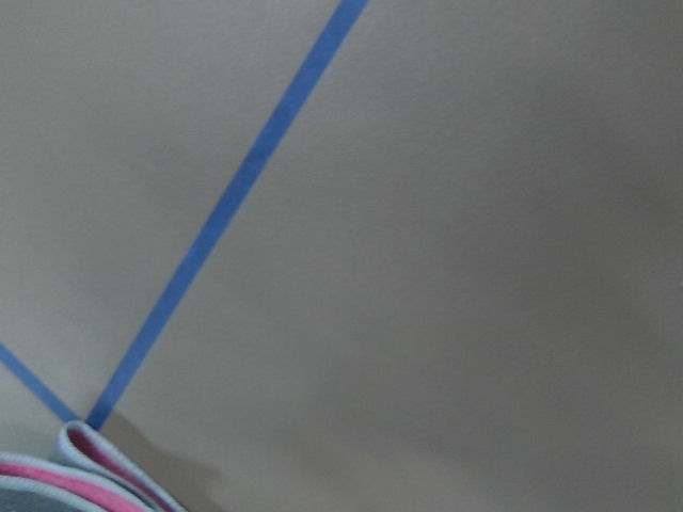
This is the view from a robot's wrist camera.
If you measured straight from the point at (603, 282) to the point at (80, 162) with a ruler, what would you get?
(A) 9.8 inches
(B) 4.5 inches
A
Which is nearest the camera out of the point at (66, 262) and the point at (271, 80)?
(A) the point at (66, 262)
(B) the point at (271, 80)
B
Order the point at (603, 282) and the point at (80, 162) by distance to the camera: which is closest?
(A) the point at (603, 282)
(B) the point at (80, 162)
A
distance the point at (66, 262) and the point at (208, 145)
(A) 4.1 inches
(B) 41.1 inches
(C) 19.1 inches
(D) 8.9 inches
A
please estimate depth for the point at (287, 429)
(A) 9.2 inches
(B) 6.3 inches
A
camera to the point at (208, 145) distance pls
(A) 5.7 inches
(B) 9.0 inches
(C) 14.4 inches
B
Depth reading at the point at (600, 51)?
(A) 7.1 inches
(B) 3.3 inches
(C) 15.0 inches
A
